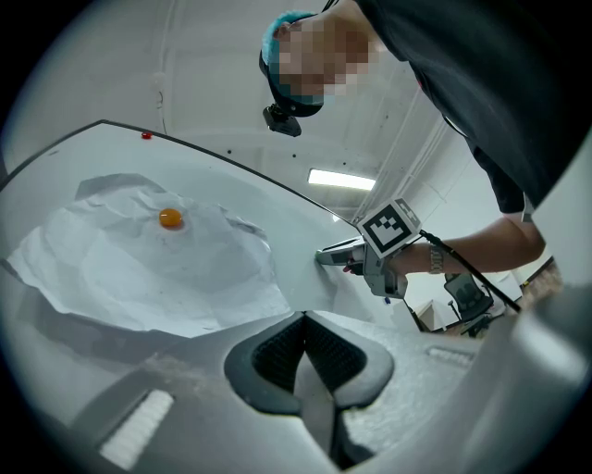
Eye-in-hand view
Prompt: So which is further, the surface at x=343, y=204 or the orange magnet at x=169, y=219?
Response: surface at x=343, y=204

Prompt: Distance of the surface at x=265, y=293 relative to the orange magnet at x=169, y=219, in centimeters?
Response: 15.6

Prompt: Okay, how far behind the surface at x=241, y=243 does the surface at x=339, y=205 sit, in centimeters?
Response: 318.4

